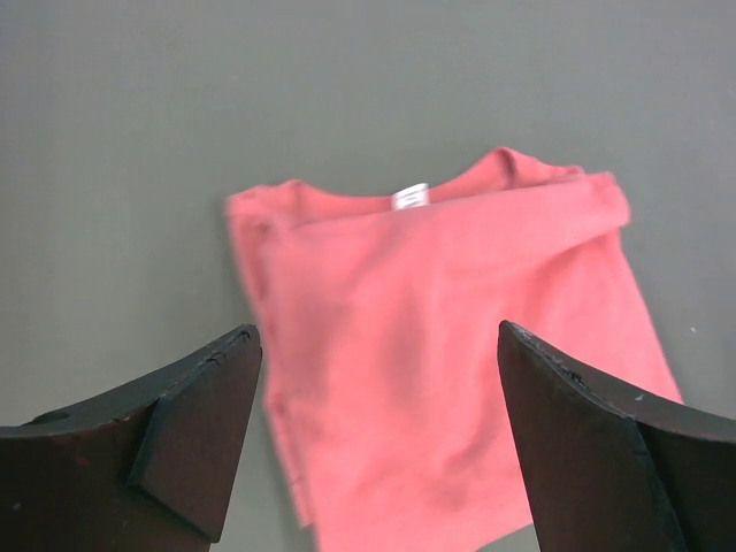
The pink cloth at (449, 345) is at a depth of 25.2 centimeters.
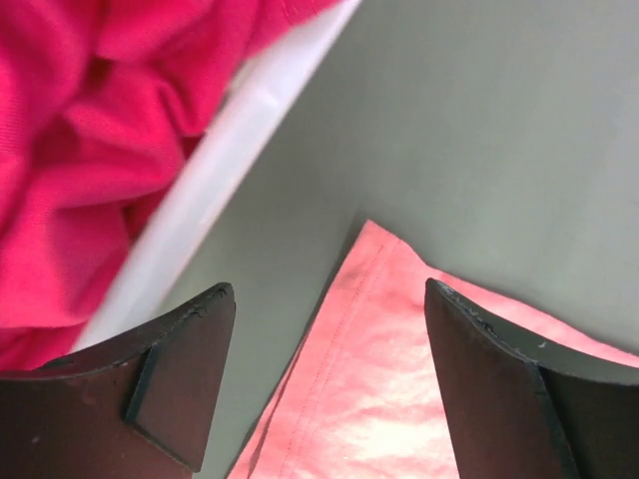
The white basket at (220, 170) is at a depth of 10.1 centimeters.
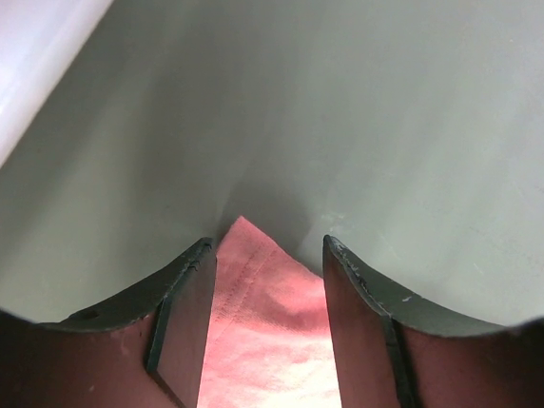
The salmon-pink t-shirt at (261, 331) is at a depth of 16.0 centimeters.
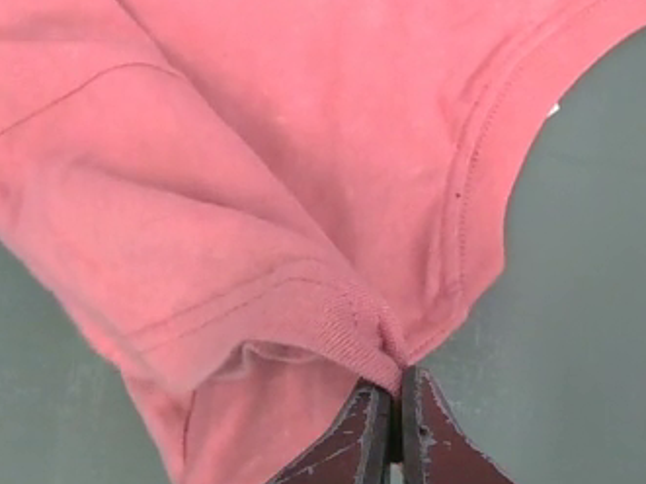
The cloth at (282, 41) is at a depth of 30.2 centimeters.
